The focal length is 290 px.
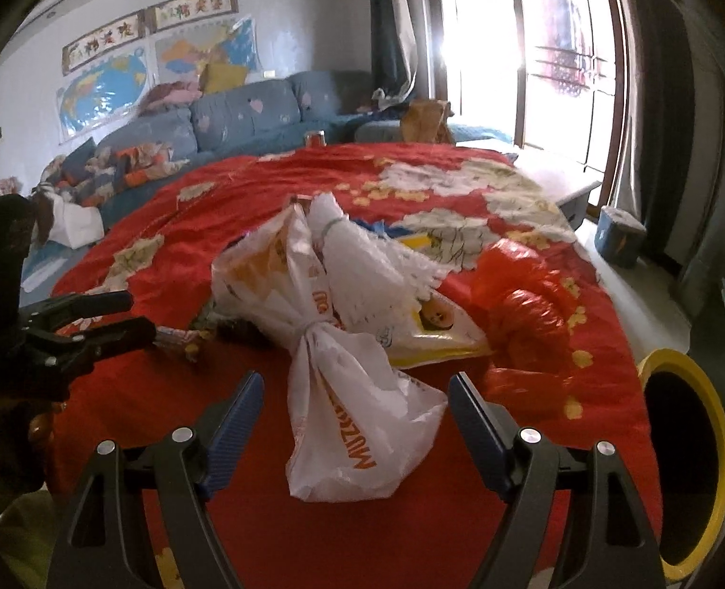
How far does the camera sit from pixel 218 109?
184.3cm

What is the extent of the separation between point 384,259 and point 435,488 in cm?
11.7

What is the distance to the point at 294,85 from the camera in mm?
2154

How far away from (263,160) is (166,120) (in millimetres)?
1995

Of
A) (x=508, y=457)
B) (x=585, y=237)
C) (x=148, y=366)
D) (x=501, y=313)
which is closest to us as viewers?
(x=508, y=457)

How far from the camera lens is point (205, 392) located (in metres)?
0.155

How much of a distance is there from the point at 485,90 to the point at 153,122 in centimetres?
273.5

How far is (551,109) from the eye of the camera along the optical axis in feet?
4.918

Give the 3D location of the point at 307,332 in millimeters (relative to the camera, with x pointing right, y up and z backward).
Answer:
(-27, -19, -139)

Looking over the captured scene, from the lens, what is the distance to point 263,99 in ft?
6.604

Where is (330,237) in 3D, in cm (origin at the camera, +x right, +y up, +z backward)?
(-1.9, 3.5, -17.4)

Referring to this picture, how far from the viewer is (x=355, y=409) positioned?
109 mm

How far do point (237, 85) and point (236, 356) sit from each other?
285.4 cm

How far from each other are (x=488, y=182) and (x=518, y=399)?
383mm

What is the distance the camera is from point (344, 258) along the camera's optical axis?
0.526 feet

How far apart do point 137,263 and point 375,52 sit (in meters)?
2.701

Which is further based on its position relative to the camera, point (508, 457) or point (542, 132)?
point (542, 132)

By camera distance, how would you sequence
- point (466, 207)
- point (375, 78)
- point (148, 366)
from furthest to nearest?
1. point (375, 78)
2. point (466, 207)
3. point (148, 366)

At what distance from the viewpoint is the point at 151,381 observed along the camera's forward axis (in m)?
0.160

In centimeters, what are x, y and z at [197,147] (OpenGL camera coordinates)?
(-134.4, 122.1, -188.3)

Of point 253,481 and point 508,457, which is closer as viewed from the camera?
point 508,457

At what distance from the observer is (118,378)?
0.160 meters

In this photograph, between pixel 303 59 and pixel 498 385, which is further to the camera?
pixel 303 59
